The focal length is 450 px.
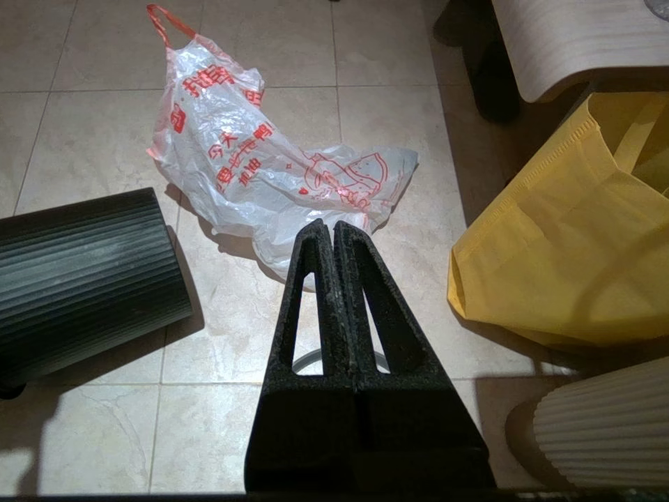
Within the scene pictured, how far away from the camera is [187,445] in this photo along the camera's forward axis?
62.8cm

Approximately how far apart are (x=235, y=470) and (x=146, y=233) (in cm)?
35.3

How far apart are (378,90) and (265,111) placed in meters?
0.228

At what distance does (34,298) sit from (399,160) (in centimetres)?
58.9

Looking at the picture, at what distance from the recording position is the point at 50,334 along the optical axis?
519 millimetres

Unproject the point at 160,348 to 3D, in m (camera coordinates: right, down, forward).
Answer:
(-0.270, 0.152, 0.681)

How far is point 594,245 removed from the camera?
1.713ft

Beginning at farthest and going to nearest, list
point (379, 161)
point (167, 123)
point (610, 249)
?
point (379, 161), point (167, 123), point (610, 249)

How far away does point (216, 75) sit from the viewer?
0.610m

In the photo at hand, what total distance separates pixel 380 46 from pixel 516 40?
47.9cm

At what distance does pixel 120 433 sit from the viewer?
0.627 metres

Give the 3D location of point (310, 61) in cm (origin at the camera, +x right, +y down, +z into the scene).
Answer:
(-5.1, -38.8, 92.7)

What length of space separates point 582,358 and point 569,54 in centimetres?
46.7

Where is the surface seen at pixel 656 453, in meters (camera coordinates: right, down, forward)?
(0.285, 0.180, 0.423)

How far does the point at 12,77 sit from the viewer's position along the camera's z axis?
86.1cm

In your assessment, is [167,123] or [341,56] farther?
[341,56]

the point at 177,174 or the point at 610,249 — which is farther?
the point at 177,174

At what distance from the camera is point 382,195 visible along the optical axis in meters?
0.762

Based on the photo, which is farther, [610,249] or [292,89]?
[292,89]

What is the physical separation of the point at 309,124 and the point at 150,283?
0.452 meters

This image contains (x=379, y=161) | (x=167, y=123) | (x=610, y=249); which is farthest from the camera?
(x=379, y=161)

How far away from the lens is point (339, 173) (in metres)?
0.753

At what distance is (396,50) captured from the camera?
37.56 inches
